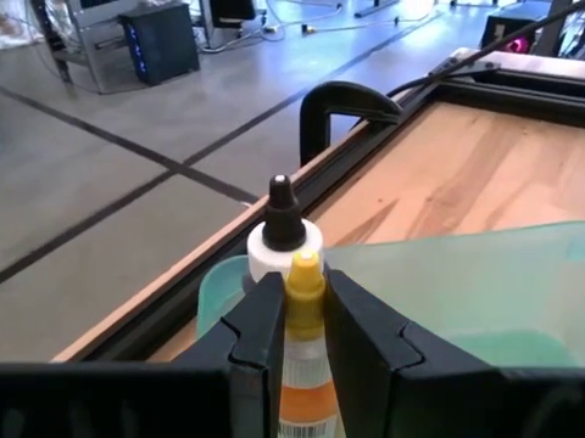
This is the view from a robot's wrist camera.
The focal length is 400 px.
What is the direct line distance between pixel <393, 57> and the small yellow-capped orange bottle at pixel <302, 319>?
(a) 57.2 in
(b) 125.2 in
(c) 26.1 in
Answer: b
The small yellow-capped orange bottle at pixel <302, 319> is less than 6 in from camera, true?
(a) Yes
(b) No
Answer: a
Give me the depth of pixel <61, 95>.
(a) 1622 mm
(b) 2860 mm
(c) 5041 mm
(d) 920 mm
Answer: b
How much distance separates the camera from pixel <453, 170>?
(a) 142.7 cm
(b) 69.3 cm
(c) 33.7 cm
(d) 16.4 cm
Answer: c
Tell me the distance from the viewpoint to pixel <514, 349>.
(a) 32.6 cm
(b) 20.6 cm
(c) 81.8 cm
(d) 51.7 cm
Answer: b
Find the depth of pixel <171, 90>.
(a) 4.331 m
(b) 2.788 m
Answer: b
